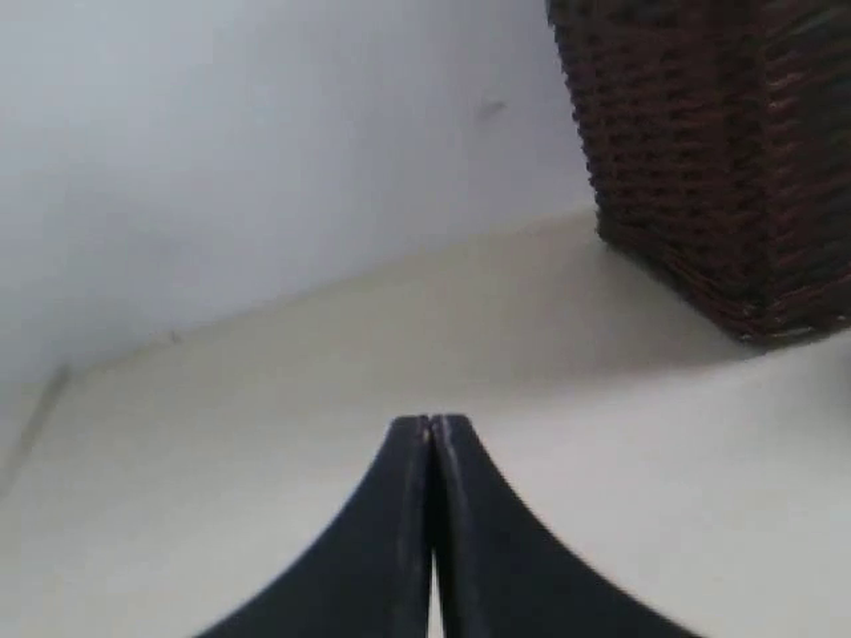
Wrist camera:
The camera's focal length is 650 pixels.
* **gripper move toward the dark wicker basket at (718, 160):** 175 millimetres to the right, 6 millimetres up and 297 millimetres forward.
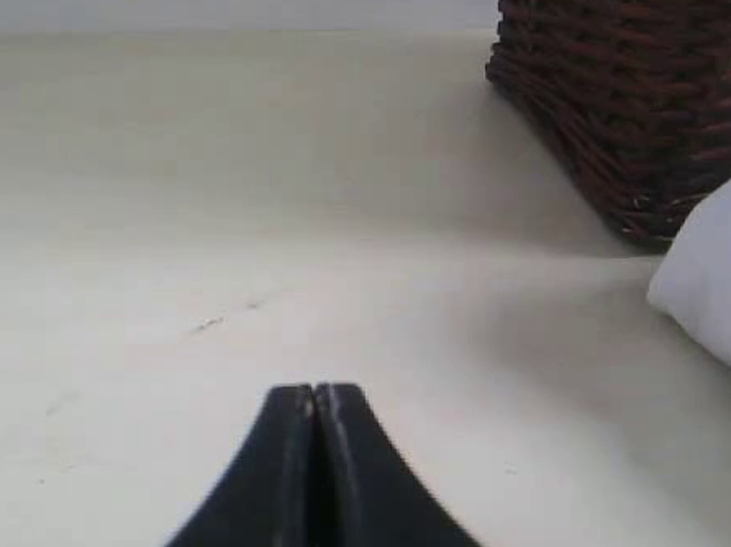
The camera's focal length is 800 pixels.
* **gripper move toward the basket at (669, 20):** 173 millimetres to the right, 29 millimetres up and 300 millimetres forward.
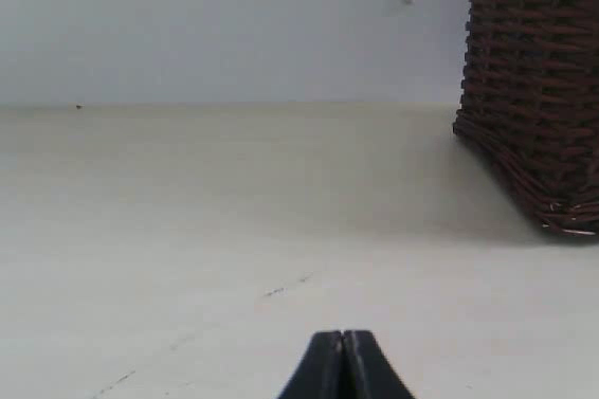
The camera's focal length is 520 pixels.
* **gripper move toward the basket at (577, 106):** 176 millimetres to the right, 22 millimetres up and 296 millimetres forward.
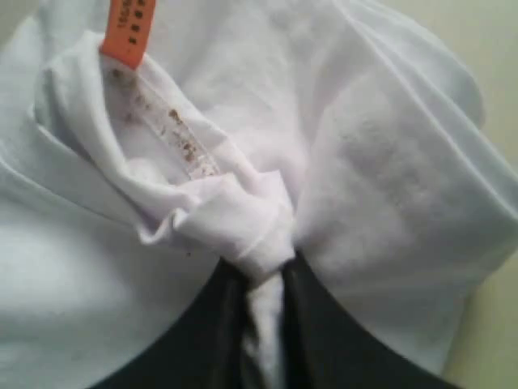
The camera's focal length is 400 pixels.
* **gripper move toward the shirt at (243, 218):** 6 millimetres to the left, 23 millimetres up and 4 millimetres back.
